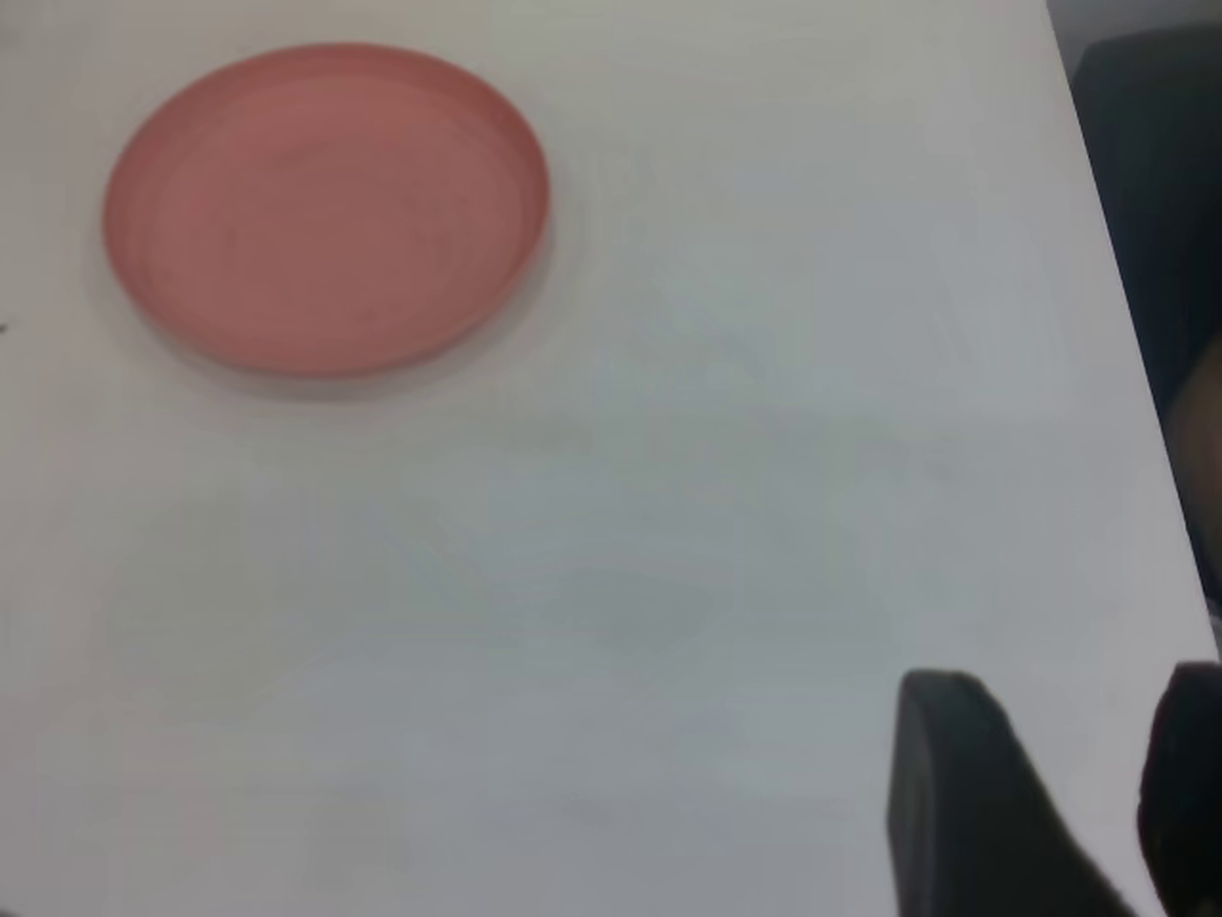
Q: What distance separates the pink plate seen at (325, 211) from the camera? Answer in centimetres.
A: Estimated at 55.6 cm.
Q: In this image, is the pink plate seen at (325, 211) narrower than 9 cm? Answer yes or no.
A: no
